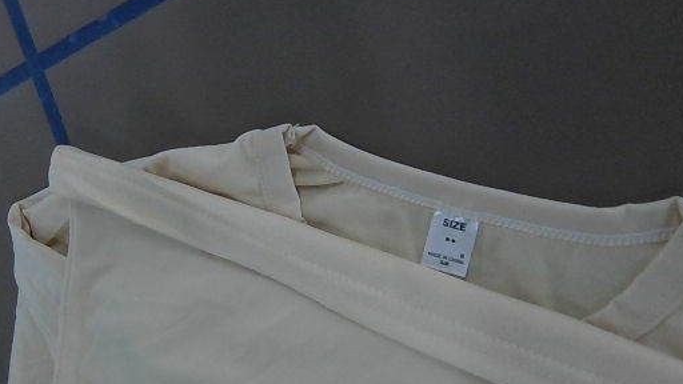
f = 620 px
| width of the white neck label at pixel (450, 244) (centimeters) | 2.1 |
